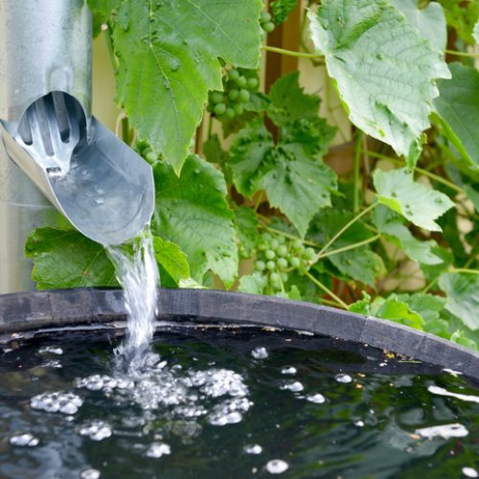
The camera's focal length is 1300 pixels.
Operator: Confirm or deny: the grape cluster @ (281, 259) is wider than 0.38 feet. Return a boolean.
Robot: false
Operator: From this vantage point, how far off is the falling water @ (136, 297)? I need it in feet. Round it. Don't use digits.
Robot: four feet
Operator: Judging from the image, how far is the vine stem @ (418, 171) from the green grape leaf @ (196, 217)? I need it in feet. Round it. Don't use digits.
Robot: two feet
